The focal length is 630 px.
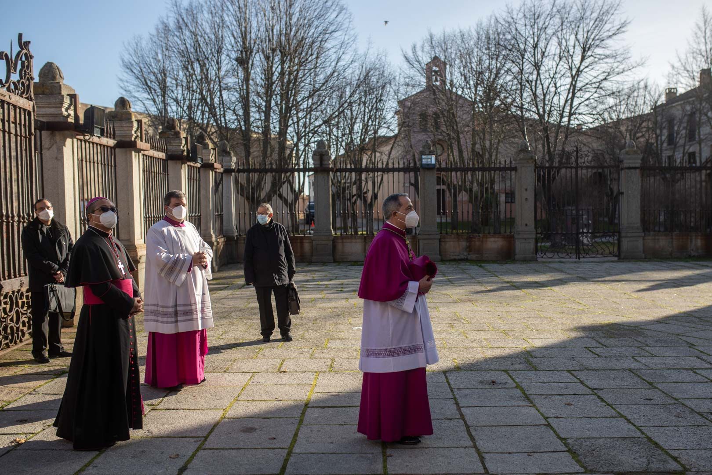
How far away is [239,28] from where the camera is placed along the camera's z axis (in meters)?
23.3

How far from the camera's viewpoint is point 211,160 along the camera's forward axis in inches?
605

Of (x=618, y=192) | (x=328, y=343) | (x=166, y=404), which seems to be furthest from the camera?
(x=618, y=192)

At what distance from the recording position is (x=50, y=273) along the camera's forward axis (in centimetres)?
641

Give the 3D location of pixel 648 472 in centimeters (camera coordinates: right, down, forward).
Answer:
(169, 135, 366)

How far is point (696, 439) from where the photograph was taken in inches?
163

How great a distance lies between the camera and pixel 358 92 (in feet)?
86.9

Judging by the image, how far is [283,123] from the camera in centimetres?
2369

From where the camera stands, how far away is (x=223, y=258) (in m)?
15.8

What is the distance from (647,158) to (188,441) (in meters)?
27.8

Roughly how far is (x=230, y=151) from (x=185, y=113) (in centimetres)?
1022

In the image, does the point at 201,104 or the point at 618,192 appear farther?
the point at 201,104

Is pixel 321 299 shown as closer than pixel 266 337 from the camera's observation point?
No

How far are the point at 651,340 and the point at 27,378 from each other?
21.2 ft

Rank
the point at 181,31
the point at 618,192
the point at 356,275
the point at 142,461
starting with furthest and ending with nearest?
the point at 181,31, the point at 618,192, the point at 356,275, the point at 142,461

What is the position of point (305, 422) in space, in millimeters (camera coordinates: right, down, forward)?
(-365, 1331, 4562)

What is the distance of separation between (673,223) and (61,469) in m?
17.2

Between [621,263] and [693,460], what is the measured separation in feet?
42.8

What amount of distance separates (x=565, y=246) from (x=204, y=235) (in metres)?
9.60

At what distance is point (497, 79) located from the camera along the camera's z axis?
83.2 ft

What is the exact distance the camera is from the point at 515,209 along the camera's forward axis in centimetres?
1648

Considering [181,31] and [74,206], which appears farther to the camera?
[181,31]

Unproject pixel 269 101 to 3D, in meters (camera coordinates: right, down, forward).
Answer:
(-3.18, -4.98, 23.20)
